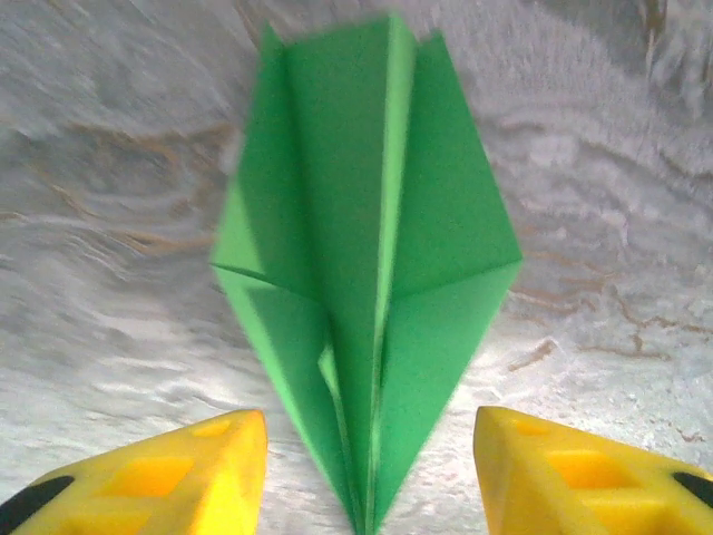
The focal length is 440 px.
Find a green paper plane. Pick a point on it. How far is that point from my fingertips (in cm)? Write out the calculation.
Where the fingertips would meet: at (368, 432), depth ≈ 9.3 cm
Green paper plane: at (368, 256), depth ≈ 14.7 cm
Ahead = object depth - fingertip depth = 14.7 - 9.3 = 5.4 cm
Right of the fingertips ≈ 0.1 cm
Down from the fingertips ≈ -3.9 cm
Total distance = sqrt(ahead^2 + right^2 + down^2) = sqrt(5.4^2 + 0.1^2 + (-3.9)^2) = 6.7 cm
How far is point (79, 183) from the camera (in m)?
0.165
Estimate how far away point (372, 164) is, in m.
0.142
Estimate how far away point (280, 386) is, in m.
0.151
